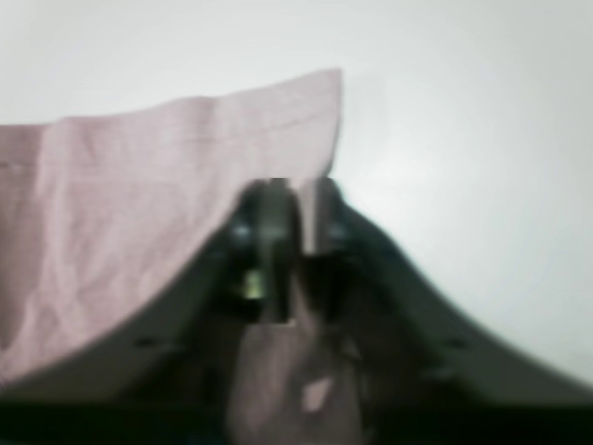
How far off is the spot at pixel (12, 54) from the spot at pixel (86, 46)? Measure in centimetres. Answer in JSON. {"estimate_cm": 3}
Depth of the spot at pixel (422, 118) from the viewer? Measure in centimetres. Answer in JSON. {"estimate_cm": 10}
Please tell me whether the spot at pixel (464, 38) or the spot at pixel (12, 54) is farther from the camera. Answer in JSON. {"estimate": "spot at pixel (12, 54)"}
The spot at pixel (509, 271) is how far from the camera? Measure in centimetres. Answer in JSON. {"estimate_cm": 9}
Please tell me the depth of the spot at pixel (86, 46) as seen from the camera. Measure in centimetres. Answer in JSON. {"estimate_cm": 12}
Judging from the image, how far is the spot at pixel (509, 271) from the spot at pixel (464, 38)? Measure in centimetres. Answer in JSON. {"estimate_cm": 7}
